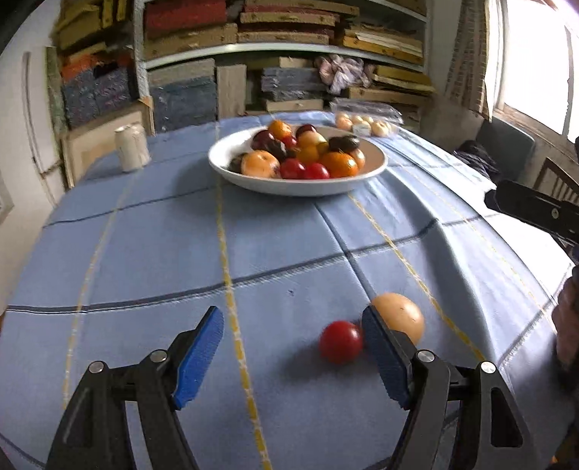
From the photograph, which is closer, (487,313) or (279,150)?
(487,313)

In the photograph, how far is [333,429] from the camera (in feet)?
0.320

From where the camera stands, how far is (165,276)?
7.25 inches

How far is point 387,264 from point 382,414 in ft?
0.428

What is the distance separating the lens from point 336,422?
101 mm

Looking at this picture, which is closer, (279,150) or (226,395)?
(226,395)

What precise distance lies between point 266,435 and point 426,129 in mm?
1963

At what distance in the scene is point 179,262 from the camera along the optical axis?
19.7 cm

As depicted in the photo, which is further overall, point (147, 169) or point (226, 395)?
point (147, 169)

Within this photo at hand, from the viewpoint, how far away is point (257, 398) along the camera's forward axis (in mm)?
114

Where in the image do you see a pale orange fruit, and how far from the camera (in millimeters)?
(401,321), 123 millimeters

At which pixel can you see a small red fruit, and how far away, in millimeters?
(340, 342), 123 millimeters

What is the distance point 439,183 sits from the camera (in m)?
0.332

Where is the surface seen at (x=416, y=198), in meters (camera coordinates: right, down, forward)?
(0.166, -0.050, 0.275)

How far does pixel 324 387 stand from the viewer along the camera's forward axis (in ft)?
0.391

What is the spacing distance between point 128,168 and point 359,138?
431 millimetres

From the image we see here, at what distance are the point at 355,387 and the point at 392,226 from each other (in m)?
0.174

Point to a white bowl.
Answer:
[223, 152]

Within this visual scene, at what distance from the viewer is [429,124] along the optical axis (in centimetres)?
140.9

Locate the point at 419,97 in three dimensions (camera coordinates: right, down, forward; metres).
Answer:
(0.913, -0.997, 1.275)

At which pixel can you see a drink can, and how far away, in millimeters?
(131, 147), 341 millimeters
